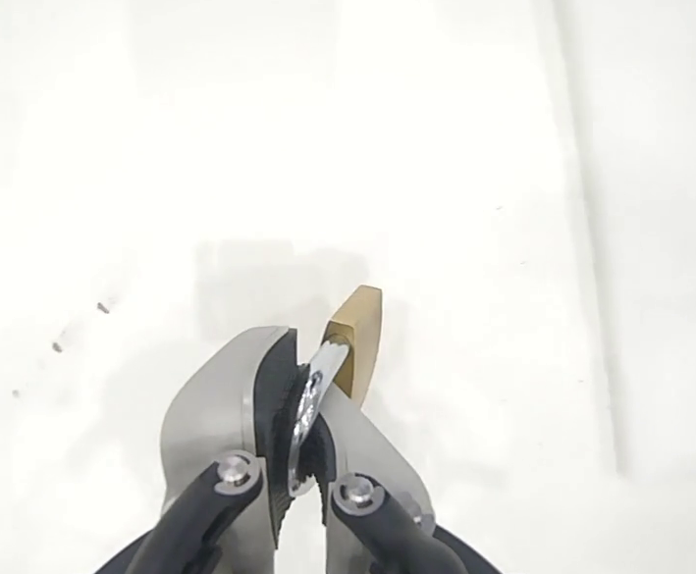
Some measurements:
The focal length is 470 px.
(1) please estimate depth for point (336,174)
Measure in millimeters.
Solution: 168mm
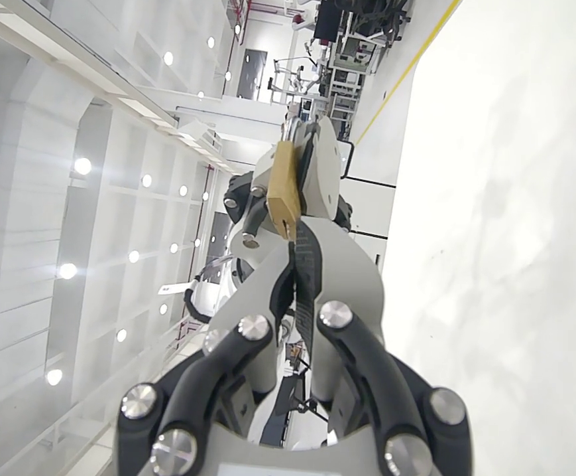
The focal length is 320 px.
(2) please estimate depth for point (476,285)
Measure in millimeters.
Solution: 295mm
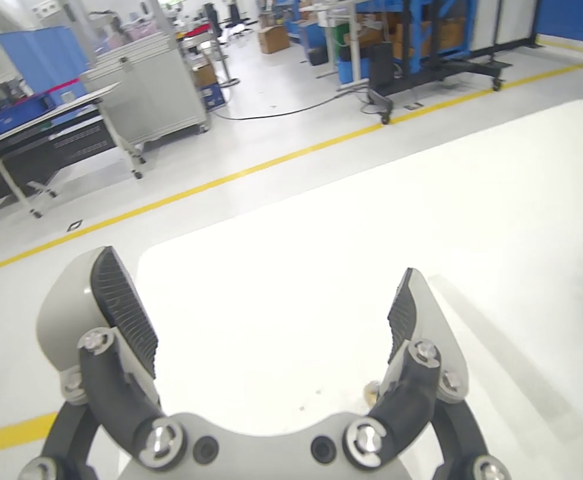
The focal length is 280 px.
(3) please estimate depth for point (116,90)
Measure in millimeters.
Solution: 2502mm
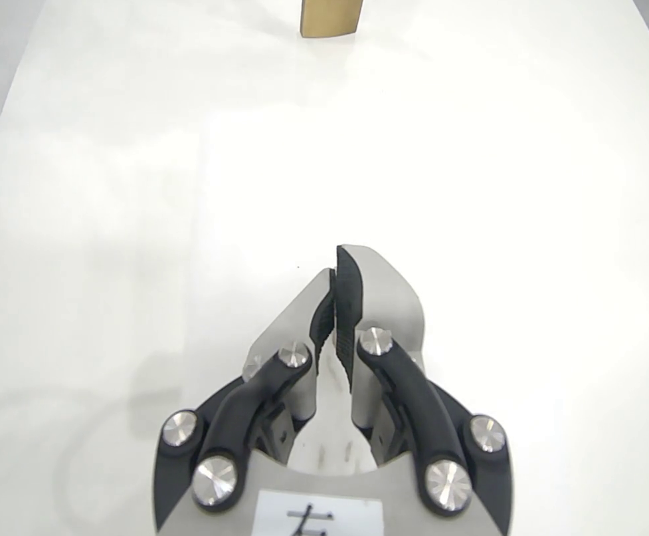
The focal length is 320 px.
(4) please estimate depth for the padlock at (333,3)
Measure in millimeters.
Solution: 214mm
